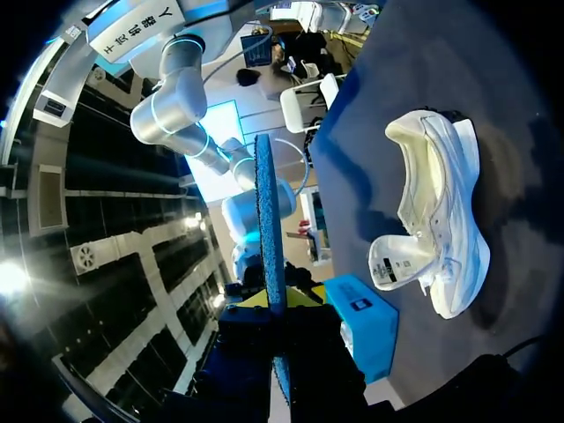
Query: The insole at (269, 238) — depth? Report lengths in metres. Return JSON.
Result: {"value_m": 0.08}
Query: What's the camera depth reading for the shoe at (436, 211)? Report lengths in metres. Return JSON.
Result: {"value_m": 0.13}
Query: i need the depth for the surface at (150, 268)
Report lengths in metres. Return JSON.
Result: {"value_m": 3.93}
